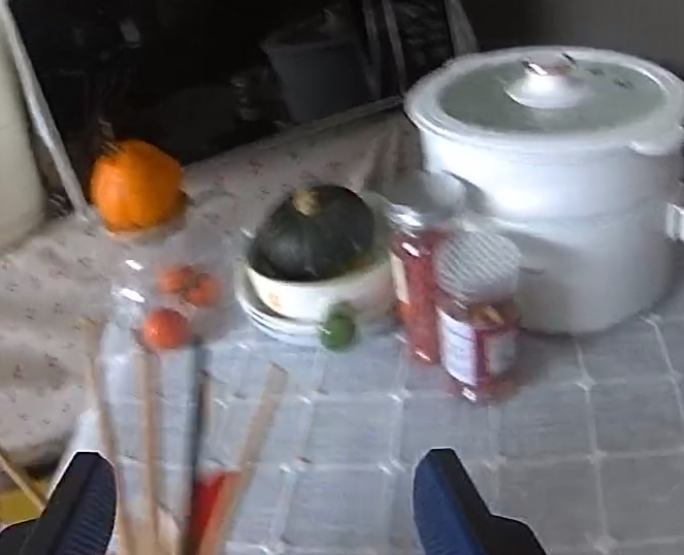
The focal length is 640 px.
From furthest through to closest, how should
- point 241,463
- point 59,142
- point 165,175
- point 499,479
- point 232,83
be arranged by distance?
point 232,83 > point 59,142 > point 165,175 > point 241,463 > point 499,479

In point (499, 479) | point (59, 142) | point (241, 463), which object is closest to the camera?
point (499, 479)

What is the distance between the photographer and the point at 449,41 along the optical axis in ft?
2.229

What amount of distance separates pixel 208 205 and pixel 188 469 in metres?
0.278

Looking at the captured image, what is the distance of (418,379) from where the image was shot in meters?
0.503

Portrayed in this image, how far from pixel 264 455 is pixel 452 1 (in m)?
0.526

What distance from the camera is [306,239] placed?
53.3 cm

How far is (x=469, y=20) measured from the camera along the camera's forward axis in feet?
3.069

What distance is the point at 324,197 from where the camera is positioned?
549 millimetres

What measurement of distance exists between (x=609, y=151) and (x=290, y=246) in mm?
271

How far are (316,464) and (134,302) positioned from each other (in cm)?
24.3

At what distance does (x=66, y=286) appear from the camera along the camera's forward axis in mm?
689

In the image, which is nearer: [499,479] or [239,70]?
[499,479]

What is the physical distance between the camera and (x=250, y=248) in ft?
1.856

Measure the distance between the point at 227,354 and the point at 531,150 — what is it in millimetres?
322

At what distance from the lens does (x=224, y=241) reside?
0.609 meters

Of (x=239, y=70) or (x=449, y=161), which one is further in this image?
(x=239, y=70)

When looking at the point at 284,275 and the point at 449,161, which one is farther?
the point at 284,275

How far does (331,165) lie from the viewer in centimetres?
73.8

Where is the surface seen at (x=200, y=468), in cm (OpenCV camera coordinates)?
(-10.6, 14.6, 46.1)

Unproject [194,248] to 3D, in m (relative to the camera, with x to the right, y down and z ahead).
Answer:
(-0.135, -0.027, 0.575)

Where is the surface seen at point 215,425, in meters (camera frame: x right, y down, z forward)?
(-0.101, 0.120, 0.497)

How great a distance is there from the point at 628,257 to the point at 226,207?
0.397 metres
